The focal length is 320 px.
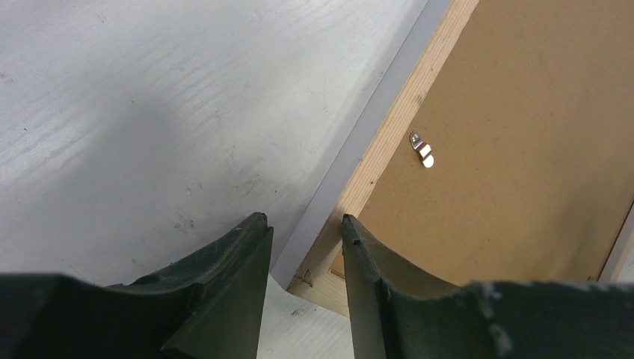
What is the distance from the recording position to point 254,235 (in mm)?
116

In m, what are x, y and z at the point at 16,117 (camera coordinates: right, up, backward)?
(-0.097, 0.022, -0.104)

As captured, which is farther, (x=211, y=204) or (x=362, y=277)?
(x=211, y=204)

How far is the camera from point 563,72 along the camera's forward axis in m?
0.232

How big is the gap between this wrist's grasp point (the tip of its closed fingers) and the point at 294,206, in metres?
0.010

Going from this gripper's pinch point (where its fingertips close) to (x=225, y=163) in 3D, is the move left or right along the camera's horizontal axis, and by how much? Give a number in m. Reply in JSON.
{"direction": "left", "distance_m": 0.033}

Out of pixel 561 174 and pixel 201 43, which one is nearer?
pixel 201 43

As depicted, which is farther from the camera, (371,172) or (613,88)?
(613,88)

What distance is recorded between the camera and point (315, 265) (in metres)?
0.151

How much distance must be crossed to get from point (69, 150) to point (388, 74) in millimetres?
139

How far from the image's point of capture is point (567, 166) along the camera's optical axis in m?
0.256

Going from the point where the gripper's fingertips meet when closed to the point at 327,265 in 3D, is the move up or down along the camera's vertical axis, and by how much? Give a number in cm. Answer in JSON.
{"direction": "down", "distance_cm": 2.2}

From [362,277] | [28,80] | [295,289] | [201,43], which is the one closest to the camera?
[362,277]

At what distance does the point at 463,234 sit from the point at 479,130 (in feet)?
0.221

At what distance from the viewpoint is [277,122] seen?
0.144 m

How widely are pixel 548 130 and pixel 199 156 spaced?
244 millimetres

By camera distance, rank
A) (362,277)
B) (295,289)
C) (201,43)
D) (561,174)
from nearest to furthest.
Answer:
(362,277) < (201,43) < (295,289) < (561,174)

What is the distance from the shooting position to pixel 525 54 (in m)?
0.209

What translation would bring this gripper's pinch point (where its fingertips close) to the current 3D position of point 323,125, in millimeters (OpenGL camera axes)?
(9, 45, -6)

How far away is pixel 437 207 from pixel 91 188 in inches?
6.86

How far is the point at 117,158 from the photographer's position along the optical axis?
0.118m

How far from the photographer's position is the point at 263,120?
0.465ft

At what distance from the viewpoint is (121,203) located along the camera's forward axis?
4.78 inches

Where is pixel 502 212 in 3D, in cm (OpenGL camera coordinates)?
(13.1, -2.0, -22.6)

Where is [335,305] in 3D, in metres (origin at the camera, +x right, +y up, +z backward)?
(0.010, -0.061, -0.163)

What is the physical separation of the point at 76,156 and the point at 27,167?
0.014 metres

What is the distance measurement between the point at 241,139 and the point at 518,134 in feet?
0.624
